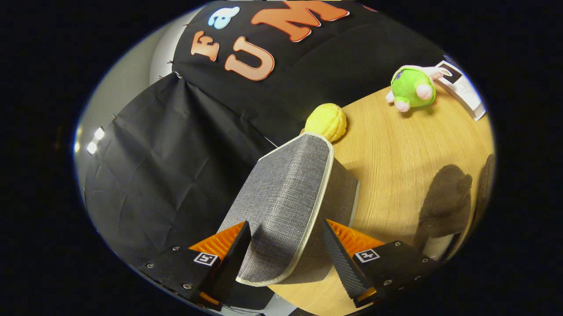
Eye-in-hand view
how far apart the wooden table at pixel 396,145 and the spot at 268,127
0.872 m
how far apart the grey fabric storage box at pixel 345,188 and the spot at 191,220
0.876 m
how far apart the spot at 224,250 and the yellow plush ball at pixel 326,122
0.432 m
how far apart the spot at 256,255 and the spot at 359,181
0.266 m
how far apart the spot at 342,178 and the spot at 310,89
0.604 m
Which would the camera see as farther away: the grey fabric storage box at pixel 345,188 or the spot at 191,220?
The spot at 191,220
